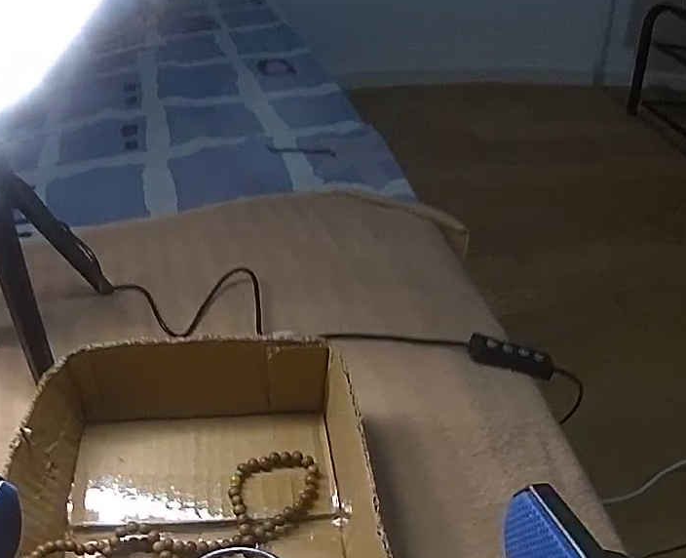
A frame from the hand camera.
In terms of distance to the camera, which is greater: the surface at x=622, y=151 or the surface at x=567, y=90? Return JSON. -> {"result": "surface at x=567, y=90"}
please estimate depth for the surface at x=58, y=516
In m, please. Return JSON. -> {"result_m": 0.284}
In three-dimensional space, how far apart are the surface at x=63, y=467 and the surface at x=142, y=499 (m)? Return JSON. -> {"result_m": 0.051}
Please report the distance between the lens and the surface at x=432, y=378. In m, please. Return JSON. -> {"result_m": 0.404}
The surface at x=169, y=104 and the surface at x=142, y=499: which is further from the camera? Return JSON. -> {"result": "surface at x=169, y=104"}
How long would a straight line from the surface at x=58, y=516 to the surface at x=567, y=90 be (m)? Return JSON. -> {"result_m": 1.902}
